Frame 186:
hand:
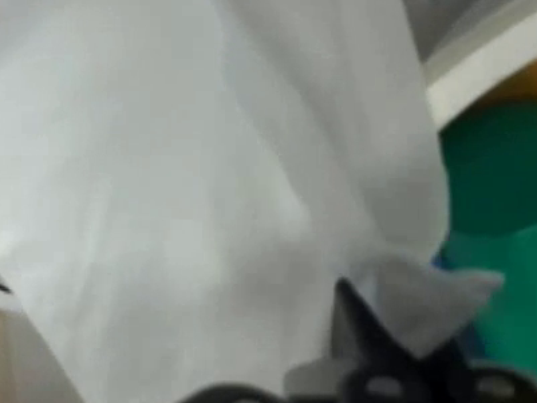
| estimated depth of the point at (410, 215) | 15.4 cm. |
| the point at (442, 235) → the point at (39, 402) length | 18.4 cm. |
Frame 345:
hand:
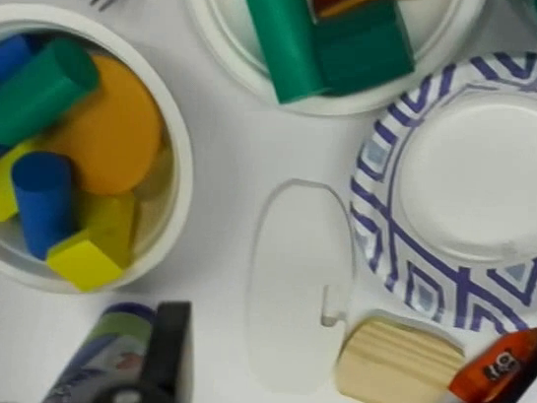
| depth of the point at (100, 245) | 37.4 cm. |
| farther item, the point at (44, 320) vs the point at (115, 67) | The point at (44, 320). |
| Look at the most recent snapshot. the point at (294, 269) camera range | 43.6 cm. |
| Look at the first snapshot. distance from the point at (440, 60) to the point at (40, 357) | 17.1 cm. |
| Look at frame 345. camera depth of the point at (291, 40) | 34.6 cm. |
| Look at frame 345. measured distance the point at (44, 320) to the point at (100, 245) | 13.4 cm. |
